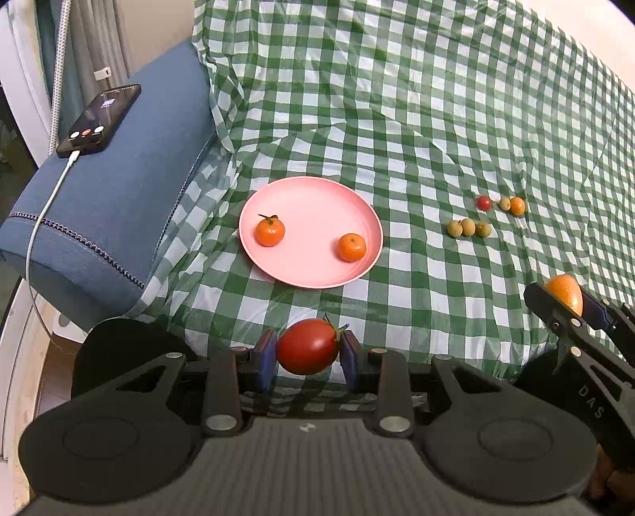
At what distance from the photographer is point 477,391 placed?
0.242ft

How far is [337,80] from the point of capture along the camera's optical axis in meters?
0.566

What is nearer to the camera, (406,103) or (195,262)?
(195,262)

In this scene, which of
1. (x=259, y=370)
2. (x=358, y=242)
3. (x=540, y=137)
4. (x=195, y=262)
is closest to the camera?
(x=259, y=370)

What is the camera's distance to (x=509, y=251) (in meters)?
0.444

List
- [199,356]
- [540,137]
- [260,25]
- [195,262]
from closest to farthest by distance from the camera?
[199,356] → [195,262] → [260,25] → [540,137]

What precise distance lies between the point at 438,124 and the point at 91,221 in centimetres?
68.1

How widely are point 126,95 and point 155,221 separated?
0.199 metres

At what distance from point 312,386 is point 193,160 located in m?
0.375

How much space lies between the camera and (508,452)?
0.133ft

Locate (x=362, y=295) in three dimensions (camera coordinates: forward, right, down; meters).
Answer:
(0.377, 0.070, 0.040)

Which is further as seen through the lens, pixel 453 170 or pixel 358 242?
pixel 453 170

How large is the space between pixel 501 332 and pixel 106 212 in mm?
519

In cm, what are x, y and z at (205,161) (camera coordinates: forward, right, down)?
(45.6, -17.4, -17.2)

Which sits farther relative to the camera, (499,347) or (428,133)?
(428,133)

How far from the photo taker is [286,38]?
20.49 inches

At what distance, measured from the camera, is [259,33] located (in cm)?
49.9

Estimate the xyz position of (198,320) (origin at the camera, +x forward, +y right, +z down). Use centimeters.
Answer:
(32.5, -12.9, 6.6)

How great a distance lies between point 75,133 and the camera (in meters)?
0.253

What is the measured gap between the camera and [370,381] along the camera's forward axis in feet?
0.308

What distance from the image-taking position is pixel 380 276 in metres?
0.396

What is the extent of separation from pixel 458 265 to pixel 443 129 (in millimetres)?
361

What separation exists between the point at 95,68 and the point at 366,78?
72.3 centimetres
